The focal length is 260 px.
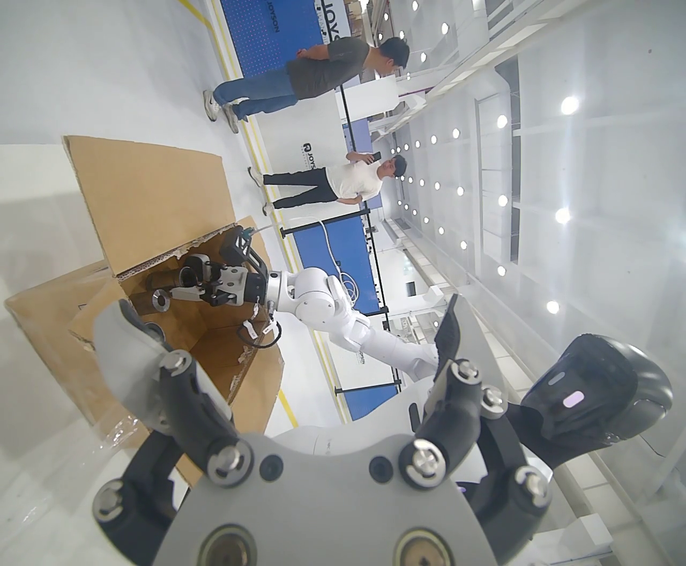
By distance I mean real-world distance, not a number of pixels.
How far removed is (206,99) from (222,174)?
207.8 cm

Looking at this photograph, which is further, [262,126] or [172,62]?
[262,126]

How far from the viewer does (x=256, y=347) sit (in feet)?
1.618

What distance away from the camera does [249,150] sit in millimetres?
2755

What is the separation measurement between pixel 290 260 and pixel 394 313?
316.5 cm

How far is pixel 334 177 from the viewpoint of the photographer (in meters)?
2.537

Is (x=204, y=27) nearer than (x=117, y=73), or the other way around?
(x=117, y=73)

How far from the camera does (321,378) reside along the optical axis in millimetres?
3739

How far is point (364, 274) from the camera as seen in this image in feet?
11.255

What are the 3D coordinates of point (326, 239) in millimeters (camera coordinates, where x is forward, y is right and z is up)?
(3260, -25, 602)

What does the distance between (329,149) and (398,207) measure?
4175 mm

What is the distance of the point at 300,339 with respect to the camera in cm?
333.3

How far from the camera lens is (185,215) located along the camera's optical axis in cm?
33.3

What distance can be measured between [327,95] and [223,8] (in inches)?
50.61

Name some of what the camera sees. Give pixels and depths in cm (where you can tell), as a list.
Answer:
- white partition (321, 128): 269.1 cm
- white beamed ceiling (537, 159)

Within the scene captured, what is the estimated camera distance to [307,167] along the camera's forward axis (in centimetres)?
288.3

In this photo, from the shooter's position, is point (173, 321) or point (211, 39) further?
point (211, 39)

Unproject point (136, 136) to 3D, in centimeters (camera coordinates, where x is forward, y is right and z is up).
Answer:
(123.8, -97.2, 76.6)
